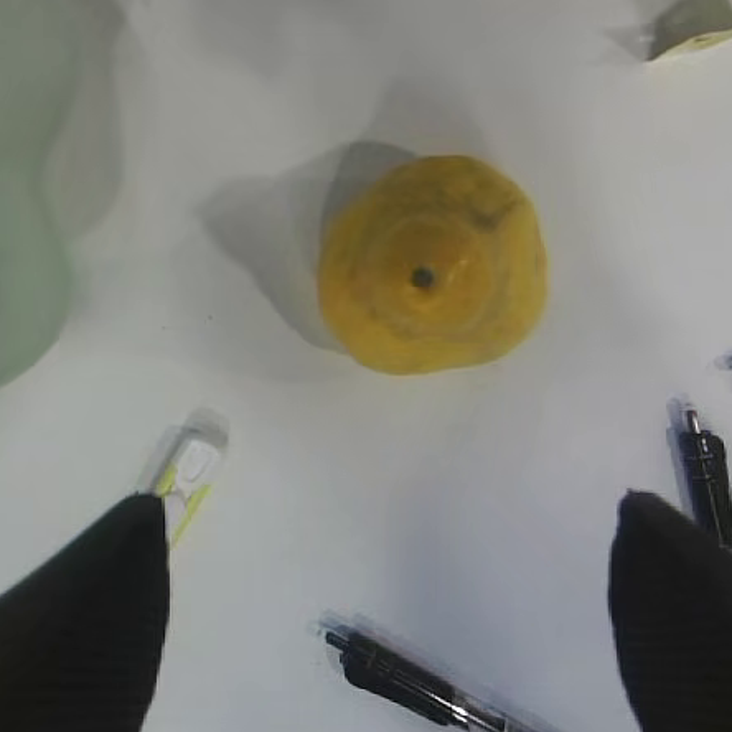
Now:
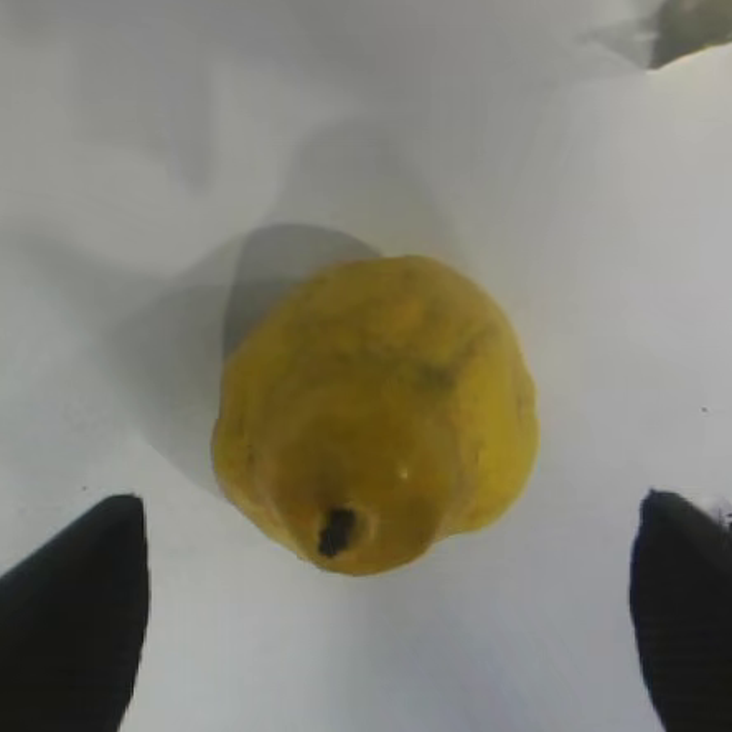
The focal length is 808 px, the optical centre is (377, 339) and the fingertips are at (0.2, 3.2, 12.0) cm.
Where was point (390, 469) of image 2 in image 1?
[456, 255]
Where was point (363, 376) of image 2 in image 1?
[437, 211]
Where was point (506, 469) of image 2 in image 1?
[524, 303]
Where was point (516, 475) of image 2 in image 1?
[530, 313]
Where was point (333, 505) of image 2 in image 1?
[420, 266]
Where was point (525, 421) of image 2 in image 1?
[539, 277]
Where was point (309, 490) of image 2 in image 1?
[404, 258]
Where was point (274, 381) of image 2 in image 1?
[374, 218]
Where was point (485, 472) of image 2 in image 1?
[510, 297]
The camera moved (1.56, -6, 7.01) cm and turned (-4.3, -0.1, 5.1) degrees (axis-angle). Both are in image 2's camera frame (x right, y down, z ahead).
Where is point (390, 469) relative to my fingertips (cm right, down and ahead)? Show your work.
Match in image 1: (456, 255)
Lens distortion: small
Corrected for the turn = (456, 255) rotated by (4.3, 0.1, -5.1) degrees = (448, 186)
Shift in y = 186 - 469 = -283 px
Pixels from centre = 186 - 339 = -153 px
Depth = (focal length × move down - pixels from centre × move ahead) / shift = (808 × (-6) - (-153) × 7.01) / (-283) = (-4848 - (-1072.53)) / (-283) = -3775.47 / (-283) = 13.3 cm
Right of the camera = (x - centre x) × depth / focal length = (390 - 377) × 13.3 / 808 = 0.2 cm
Down from the camera = (y - centre y) × depth / focal length = (469 - 339) × 13.3 / 808 = 2.1 cm
Offset = (right, down, depth) - fingertips = (0.2, 2.1, 13.3) - (0.2, 3.2, 12.0) = (0.0, -1.1, 1.3) cm
Is that point where the fingertips would close? no
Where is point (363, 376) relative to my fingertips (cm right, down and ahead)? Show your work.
Match in image 1: (437, 211)
Lens distortion: small
Corrected for the turn = (437, 211) rotated by (4.3, 0.1, -5.1) degrees = (425, 143)
Shift in y = 143 - 376 = -233 px
Pixels from centre = 143 - 339 = -196 px
Depth = (focal length × move down - pixels from centre × move ahead) / shift = (808 × (-6) - (-196) × 7.01) / (-233) = (-4848 - (-1373.96)) / (-233) = -3474.04 / (-233) = 14.9 cm
Right of the camera = (x - centre x) × depth / focal length = (363 - 377) × 14.9 / 808 = -0.3 cm
Down from the camera = (y - centre y) × depth / focal length = (376 - 339) × 14.9 / 808 = 0.7 cm
Offset = (right, down, depth) - fingertips = (-0.3, 0.7, 14.9) - (0.2, 3.2, 12.0) = (-0.5, -2.5, 2.9) cm
Is that point where the fingertips would close? no
